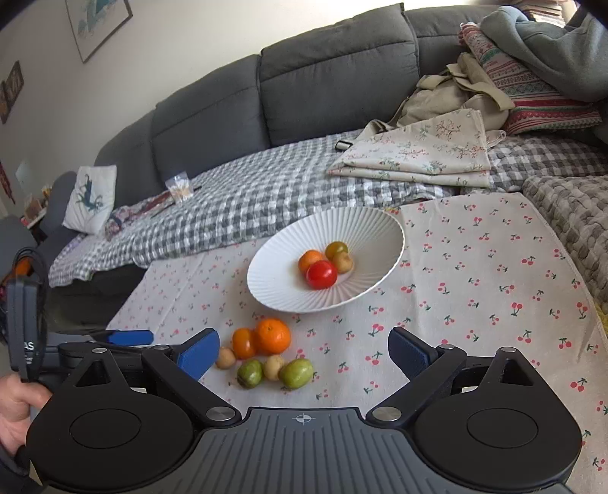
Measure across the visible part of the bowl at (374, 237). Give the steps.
Real size ~ 21.0 cm
Endpoints: (248, 287), (403, 233)
Size in the image = sqrt((403 - 248)**2 + (287 - 233)**2) = 164 px
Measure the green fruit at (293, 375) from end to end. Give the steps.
Real size ~ 3.3 cm
Endpoints: (283, 383), (311, 363)
Size in the image = sqrt((311 - 283)**2 + (383 - 363)**2) = 34 px
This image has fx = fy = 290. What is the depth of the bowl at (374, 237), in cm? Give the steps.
Depth = focal length * real size / size in the image = 290 * 21.0 / 164 = 37.1 cm
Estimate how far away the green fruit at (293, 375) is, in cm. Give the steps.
Depth = focal length * real size / size in the image = 290 * 3.3 / 34 = 28.1 cm
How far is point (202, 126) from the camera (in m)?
1.005
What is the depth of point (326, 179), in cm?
53.3
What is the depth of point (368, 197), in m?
0.465
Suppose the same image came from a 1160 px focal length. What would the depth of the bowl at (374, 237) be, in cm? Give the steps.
Depth = focal length * real size / size in the image = 1160 * 21.0 / 164 = 148.5 cm
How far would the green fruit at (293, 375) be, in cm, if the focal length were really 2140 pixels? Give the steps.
Depth = focal length * real size / size in the image = 2140 * 3.3 / 34 = 207.7 cm
